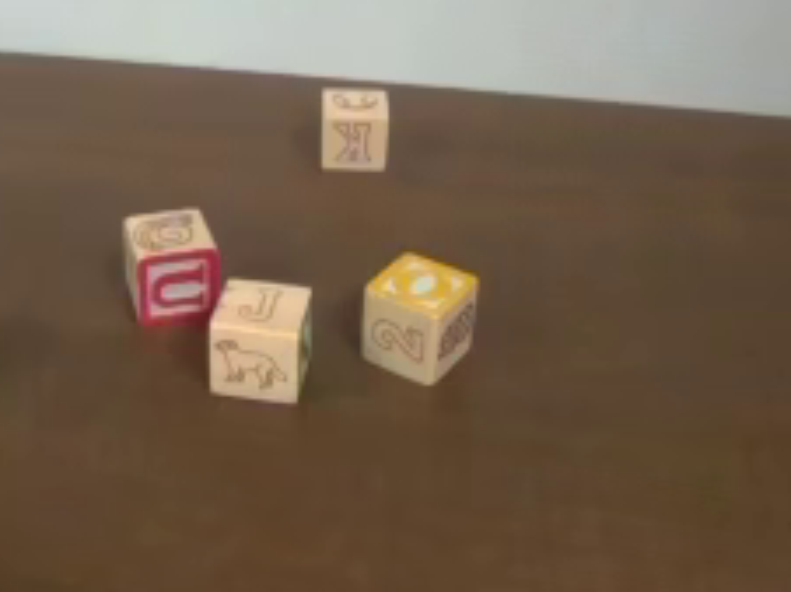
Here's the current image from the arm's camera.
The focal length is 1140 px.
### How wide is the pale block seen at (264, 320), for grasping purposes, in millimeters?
34mm.

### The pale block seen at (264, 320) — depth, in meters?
0.377m.

